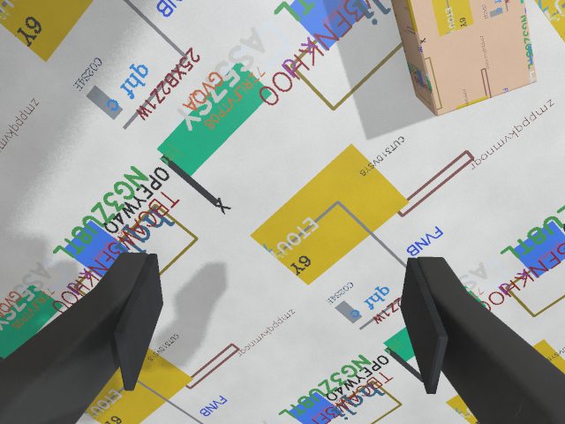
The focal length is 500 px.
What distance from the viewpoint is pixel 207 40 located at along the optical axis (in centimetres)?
24.1

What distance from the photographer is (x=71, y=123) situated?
25.9cm

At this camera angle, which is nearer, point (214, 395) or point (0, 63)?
point (0, 63)

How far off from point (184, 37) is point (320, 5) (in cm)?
6.6

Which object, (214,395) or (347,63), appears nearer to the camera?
(347,63)

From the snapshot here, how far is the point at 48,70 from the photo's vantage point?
0.813ft

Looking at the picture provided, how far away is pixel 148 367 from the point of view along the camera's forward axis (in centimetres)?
33.2

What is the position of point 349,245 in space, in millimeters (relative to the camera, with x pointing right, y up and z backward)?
(39, -19, -289)

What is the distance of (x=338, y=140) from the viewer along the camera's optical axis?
0.858 ft

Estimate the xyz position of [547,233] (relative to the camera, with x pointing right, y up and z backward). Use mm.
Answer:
(152, -12, -284)

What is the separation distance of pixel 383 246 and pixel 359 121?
0.077 m

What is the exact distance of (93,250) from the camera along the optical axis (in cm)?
29.3

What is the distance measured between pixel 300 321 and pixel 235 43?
17.0cm

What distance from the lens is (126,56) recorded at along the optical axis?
24.4 cm

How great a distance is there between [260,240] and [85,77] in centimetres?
12.6

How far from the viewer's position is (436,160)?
0.266 m
